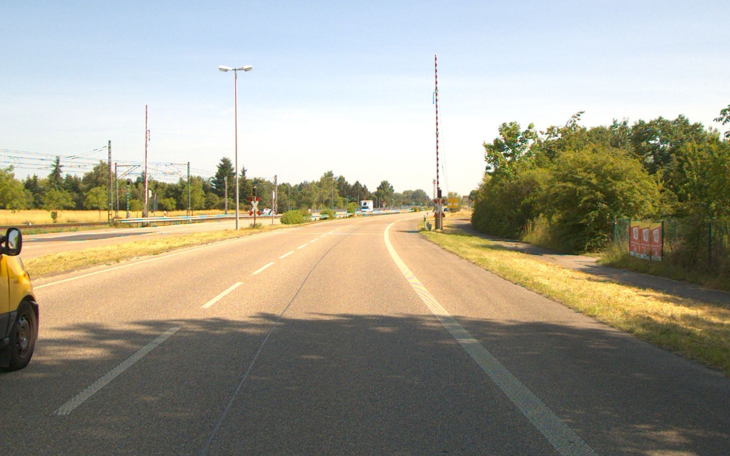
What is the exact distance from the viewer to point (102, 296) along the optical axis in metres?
12.7

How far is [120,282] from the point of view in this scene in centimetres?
1508

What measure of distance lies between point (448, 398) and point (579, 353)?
2713mm

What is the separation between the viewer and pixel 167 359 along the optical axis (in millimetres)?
7528

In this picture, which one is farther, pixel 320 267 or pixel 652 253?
pixel 652 253

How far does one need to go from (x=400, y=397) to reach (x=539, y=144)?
1982 inches

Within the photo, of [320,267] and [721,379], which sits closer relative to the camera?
[721,379]

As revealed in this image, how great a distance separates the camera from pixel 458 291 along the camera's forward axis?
14195mm

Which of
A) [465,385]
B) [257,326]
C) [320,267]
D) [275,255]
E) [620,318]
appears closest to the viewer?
[465,385]

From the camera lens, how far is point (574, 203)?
33.9m

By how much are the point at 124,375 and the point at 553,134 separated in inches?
2112

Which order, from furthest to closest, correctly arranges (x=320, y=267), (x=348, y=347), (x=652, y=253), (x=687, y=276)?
(x=652, y=253) > (x=687, y=276) > (x=320, y=267) > (x=348, y=347)

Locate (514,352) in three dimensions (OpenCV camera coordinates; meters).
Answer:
(1.60, 1.27, 8.13)

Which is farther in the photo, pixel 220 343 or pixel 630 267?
pixel 630 267

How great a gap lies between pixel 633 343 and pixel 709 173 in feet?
60.7

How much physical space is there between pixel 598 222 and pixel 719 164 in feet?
34.2

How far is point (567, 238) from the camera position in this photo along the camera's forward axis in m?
34.9

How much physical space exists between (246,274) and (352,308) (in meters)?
6.30

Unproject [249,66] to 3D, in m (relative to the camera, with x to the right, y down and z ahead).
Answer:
(-7.39, -9.84, 47.54)

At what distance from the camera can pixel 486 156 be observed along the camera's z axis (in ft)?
160

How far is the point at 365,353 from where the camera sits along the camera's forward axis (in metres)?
7.93

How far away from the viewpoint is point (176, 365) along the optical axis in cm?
731

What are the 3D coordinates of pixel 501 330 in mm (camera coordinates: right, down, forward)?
(1734, 1247, 9635)
